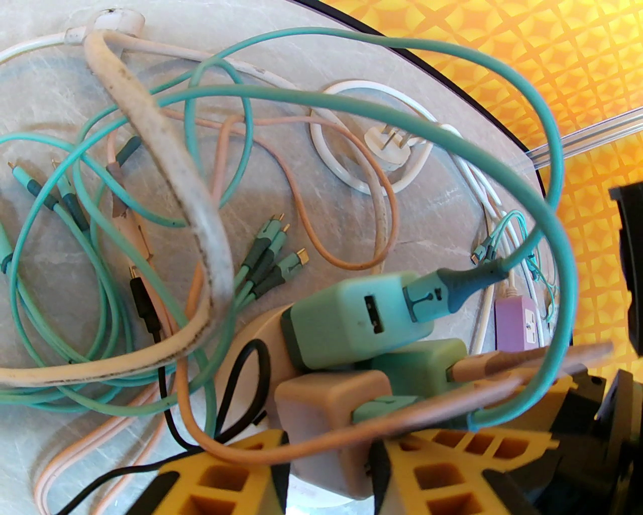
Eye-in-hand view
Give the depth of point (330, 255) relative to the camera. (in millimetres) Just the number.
188
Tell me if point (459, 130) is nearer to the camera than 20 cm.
nope
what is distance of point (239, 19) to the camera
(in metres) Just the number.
0.195
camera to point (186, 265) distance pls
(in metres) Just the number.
0.146
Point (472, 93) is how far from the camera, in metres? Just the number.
0.431
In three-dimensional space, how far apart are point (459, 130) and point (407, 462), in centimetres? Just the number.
38.7
